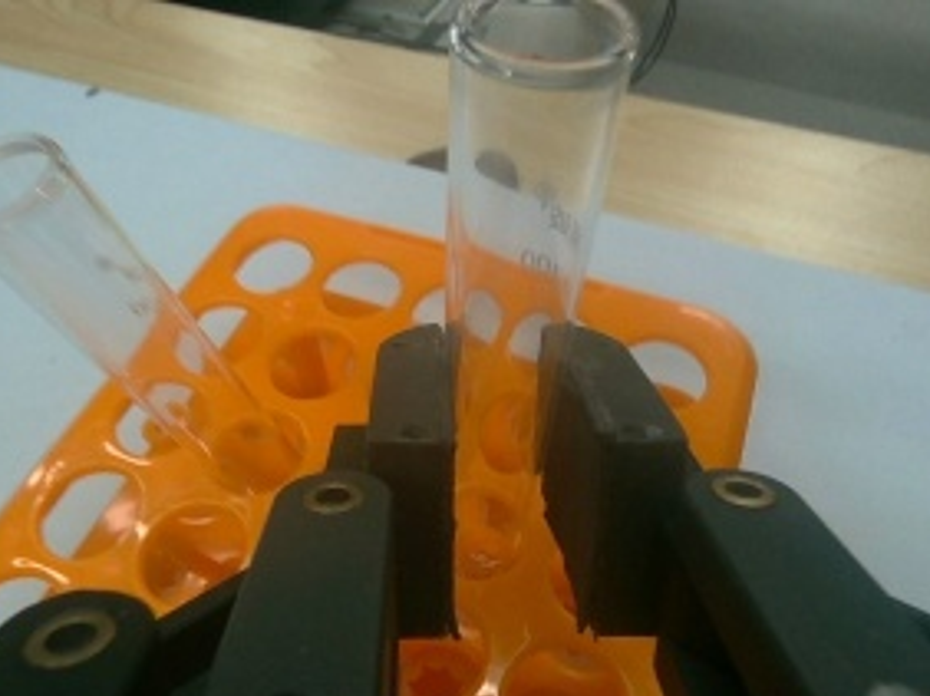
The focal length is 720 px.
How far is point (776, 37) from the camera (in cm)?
148.8
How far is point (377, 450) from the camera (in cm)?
7.8
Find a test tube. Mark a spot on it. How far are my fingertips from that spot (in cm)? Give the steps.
Where the fingertips would meet: pixel (501, 437), depth ≈ 11.2 cm
Test tube: pixel (21, 206), depth ≈ 7.8 cm
Ahead = object depth − fingertip depth = 7.8 − 11.2 = -3.4 cm
Right of the fingertips ≈ -5.5 cm
Down from the fingertips ≈ -2.7 cm
Distance = √(ahead² + right² + down²) = √((-3.4)² + (-5.5)² + (-2.7)²) = 7.0 cm
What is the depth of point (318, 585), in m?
0.06
